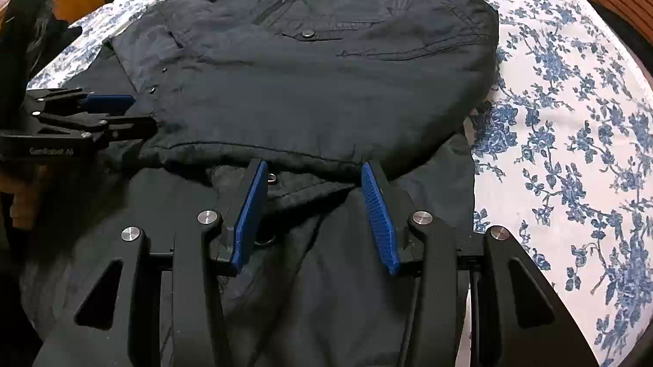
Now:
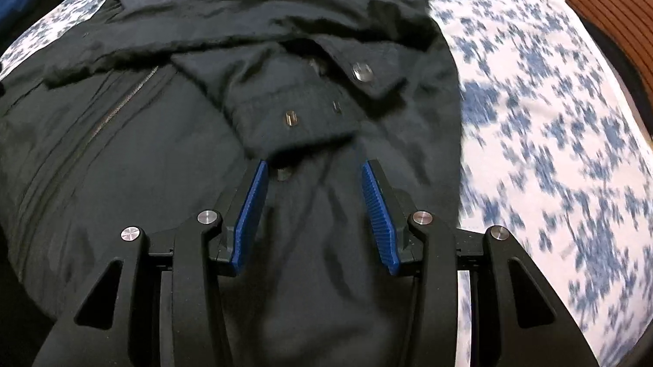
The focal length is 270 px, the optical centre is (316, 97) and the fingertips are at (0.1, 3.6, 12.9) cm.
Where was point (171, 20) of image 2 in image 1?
[162, 65]
